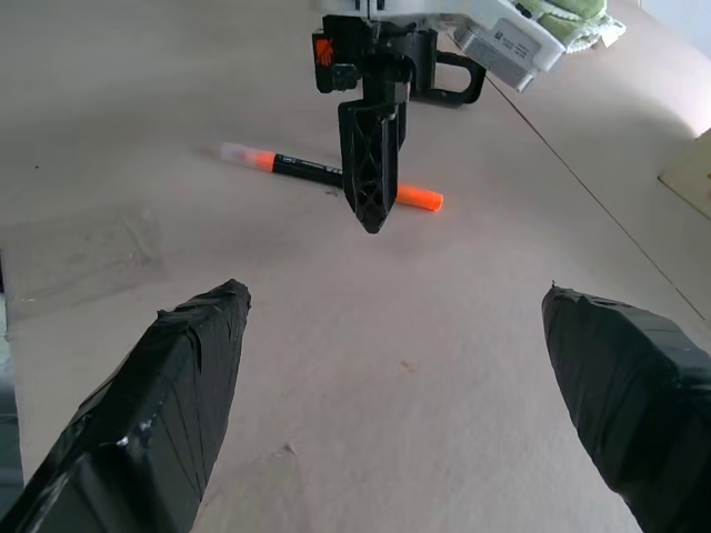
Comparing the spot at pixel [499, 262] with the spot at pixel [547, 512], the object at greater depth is the spot at pixel [499, 262].
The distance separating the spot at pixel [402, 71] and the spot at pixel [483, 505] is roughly 192 millimetres.
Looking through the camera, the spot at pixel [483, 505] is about 186 millimetres away.
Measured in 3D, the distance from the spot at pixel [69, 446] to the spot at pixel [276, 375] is 148 millimetres.
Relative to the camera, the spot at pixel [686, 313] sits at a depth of 274 millimetres.
